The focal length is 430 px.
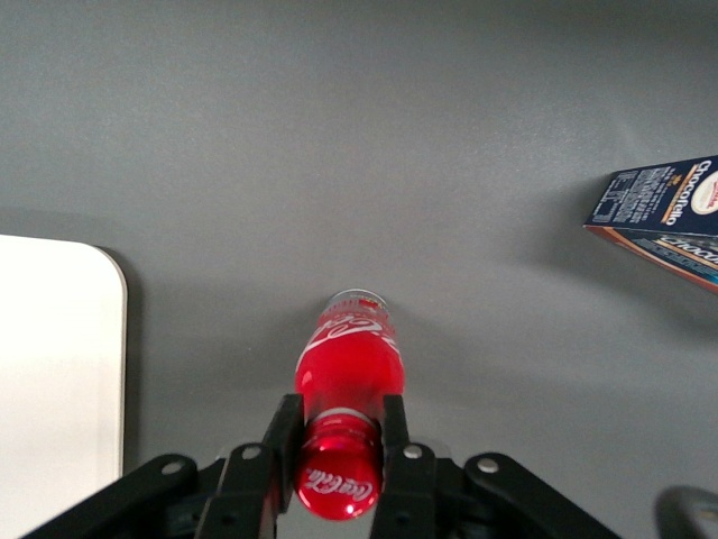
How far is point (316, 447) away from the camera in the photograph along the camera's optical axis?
12.7 centimetres

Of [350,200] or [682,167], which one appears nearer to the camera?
[682,167]

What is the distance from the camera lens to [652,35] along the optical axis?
29.0 centimetres

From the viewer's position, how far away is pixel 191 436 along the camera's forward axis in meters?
0.322

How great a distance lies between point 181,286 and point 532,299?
252 mm

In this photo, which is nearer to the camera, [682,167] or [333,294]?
[682,167]

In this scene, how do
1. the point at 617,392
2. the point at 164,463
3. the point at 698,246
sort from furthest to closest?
the point at 617,392
the point at 698,246
the point at 164,463

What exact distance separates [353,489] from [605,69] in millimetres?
310

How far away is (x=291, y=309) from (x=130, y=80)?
0.627 ft

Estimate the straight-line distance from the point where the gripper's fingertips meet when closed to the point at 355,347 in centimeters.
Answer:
3.7

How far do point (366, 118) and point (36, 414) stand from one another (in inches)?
12.73

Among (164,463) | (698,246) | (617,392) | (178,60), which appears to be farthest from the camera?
(617,392)

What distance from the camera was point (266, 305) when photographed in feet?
1.018

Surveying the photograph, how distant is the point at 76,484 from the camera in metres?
0.323

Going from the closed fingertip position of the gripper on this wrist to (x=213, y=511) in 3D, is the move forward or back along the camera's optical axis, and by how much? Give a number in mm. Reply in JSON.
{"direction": "back", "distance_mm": 71}

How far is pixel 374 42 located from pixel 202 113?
0.126 m

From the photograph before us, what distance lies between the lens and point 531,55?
29.1 centimetres

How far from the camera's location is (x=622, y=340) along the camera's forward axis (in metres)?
0.314

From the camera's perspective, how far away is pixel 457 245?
0.306m

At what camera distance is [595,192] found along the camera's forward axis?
30.2 cm

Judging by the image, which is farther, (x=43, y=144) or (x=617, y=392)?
(x=617, y=392)

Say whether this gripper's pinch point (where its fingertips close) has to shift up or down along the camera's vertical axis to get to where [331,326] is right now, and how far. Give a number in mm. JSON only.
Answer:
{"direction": "up", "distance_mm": 26}

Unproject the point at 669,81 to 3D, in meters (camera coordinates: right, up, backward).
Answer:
(0.209, 0.129, -0.293)

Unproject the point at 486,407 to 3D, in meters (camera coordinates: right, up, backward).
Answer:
(0.091, -0.102, -0.320)

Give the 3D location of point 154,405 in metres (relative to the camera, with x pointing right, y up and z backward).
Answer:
(-0.156, -0.101, -0.319)

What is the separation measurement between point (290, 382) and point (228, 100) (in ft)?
0.666

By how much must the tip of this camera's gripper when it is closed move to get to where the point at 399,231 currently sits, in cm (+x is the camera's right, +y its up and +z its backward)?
(3.5, 8.0, -14.9)
